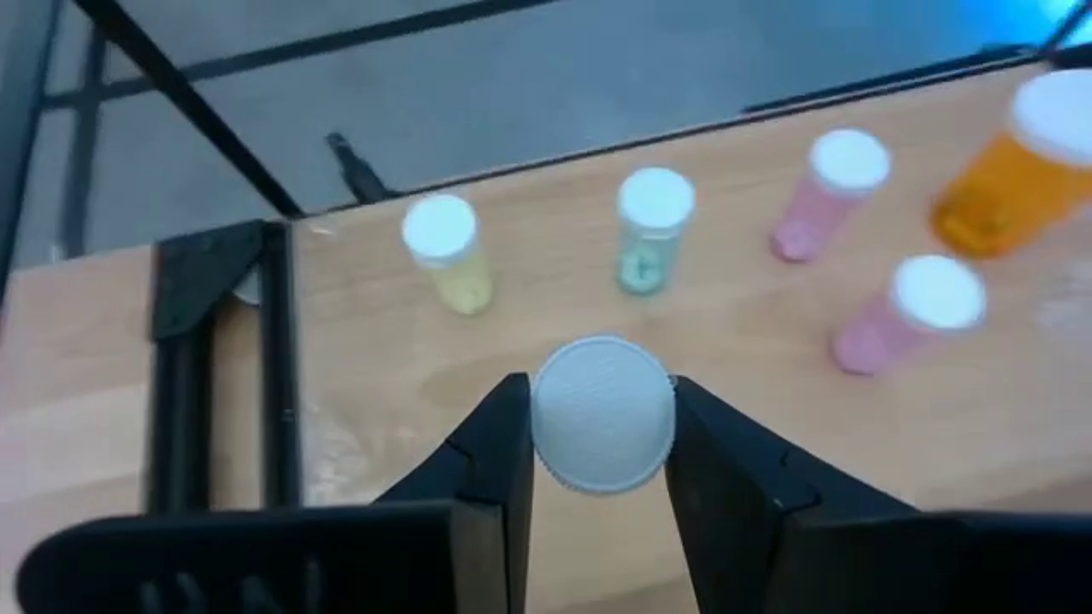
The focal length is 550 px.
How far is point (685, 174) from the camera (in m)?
0.275
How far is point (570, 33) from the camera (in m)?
1.526
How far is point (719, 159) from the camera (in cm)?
27.8
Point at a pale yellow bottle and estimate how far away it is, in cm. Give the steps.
Pixel: (441, 220)
Endpoints: (417, 263), (479, 248)
Size in pixels = sqrt((479 - 417)^2 + (263 - 248)^2) = 64 px
Actual size ≈ 2.3 cm
Depth = focal length * actual size / size in pixels = 550 * 2.3 / 64 = 19.8 cm
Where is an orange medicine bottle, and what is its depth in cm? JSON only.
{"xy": [1021, 186], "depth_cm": 21.1}
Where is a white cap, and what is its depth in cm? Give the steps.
Pixel: (601, 391)
Endpoints: (603, 336), (603, 493)
Size in pixels = 493 - 336 = 157 px
Actual size ≈ 2.8 cm
Depth = focal length * actual size / size in pixels = 550 * 2.8 / 157 = 9.8 cm
